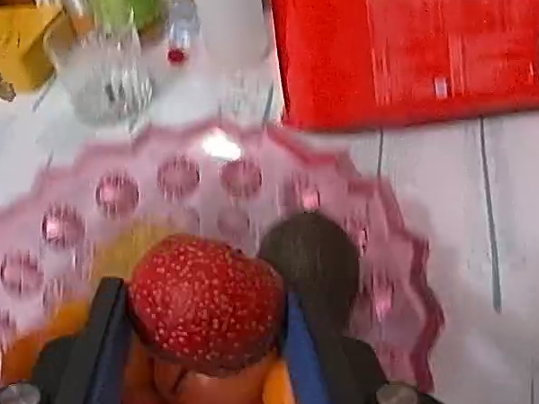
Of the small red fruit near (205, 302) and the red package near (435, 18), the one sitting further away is the red package.
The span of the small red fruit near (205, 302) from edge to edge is 3.2 cm.
